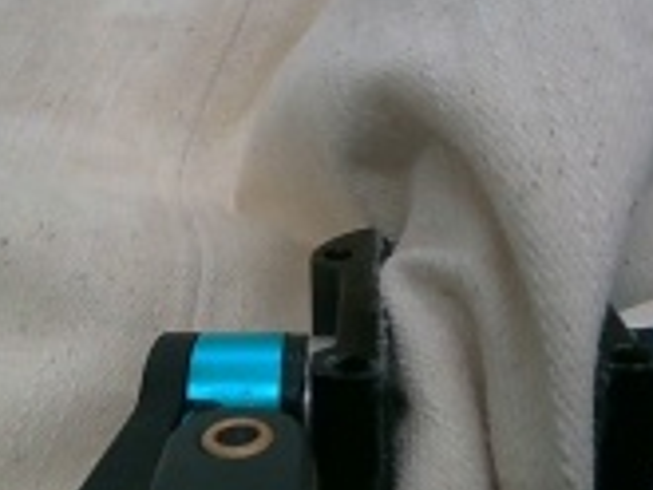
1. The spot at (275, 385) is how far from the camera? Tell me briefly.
Roughly 3.3 inches.
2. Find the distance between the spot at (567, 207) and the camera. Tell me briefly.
About 3.4 inches.
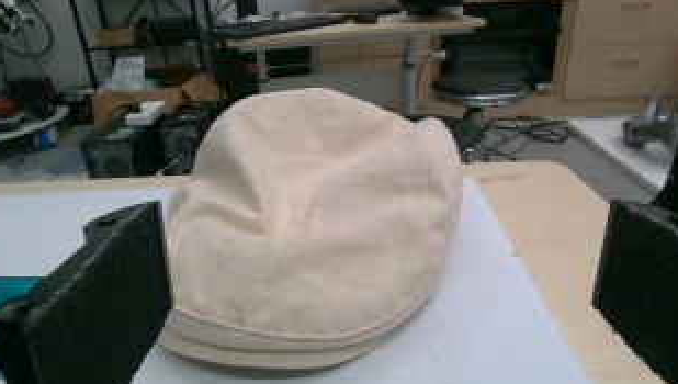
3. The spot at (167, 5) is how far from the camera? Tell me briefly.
Roughly 125.0 inches.
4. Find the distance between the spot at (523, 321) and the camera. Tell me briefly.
About 9.8 inches.
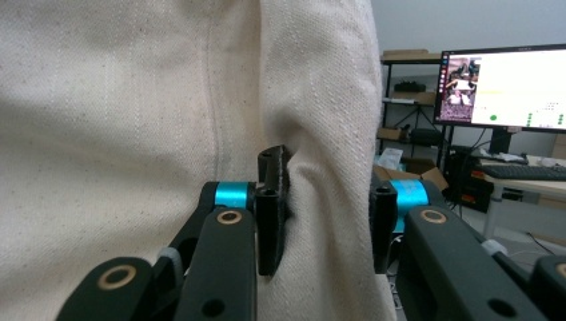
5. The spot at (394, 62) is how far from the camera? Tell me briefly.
Roughly 114.7 inches.
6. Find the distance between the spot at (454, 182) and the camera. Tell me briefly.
About 97.5 inches.
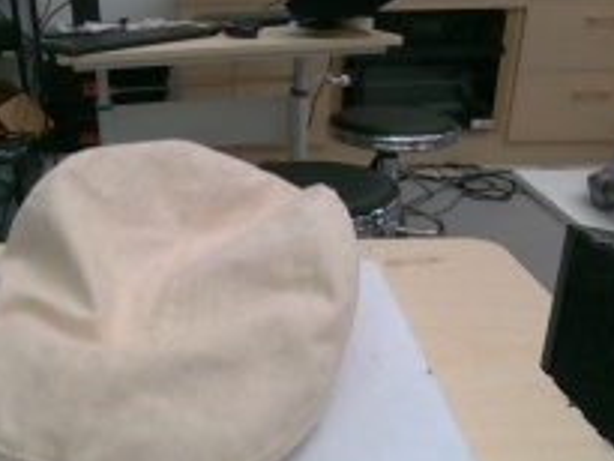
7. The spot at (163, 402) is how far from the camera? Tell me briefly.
Roughly 9.3 inches.
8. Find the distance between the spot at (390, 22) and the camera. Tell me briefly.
About 108.2 inches.
